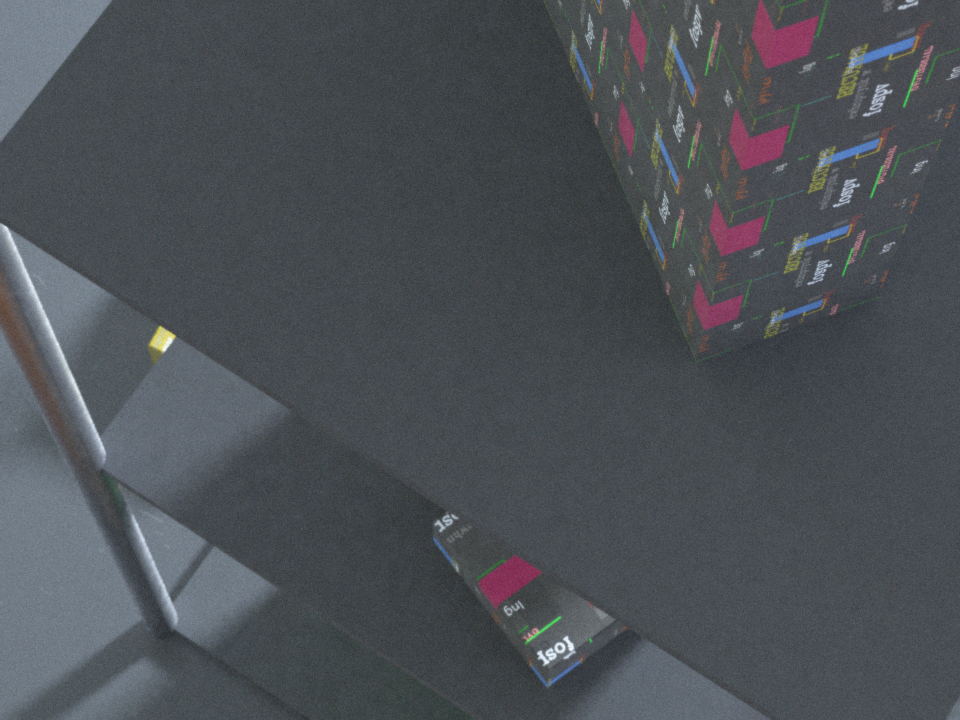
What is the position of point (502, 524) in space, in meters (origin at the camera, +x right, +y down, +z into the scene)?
(0.006, 0.045, 0.751)

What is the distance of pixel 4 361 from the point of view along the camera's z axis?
1.33 m

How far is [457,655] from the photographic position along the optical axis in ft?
3.30

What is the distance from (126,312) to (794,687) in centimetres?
66.4

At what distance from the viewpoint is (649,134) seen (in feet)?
2.37

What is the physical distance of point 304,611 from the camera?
1282 mm

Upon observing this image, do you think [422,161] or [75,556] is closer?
[422,161]

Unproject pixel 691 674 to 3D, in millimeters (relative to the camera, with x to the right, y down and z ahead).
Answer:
(78, 116, 1005)

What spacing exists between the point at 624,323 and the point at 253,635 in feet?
1.79

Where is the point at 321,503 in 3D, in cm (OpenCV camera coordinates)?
(-6.0, 5.4, 102.6)

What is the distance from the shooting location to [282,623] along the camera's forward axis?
1.28m

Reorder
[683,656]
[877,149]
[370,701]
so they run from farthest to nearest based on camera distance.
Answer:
[370,701]
[683,656]
[877,149]

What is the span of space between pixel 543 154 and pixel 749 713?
0.30 m

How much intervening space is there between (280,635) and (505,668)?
0.29 m

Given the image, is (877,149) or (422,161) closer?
(877,149)

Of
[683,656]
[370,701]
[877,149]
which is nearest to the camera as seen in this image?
[877,149]

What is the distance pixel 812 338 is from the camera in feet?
2.52

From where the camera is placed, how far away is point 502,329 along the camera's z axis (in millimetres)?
770

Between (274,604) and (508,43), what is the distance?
1.763 ft

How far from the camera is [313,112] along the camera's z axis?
0.79m

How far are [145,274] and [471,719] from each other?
53.4 cm

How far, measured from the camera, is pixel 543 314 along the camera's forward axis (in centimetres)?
77.1

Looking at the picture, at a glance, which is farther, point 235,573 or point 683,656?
point 235,573
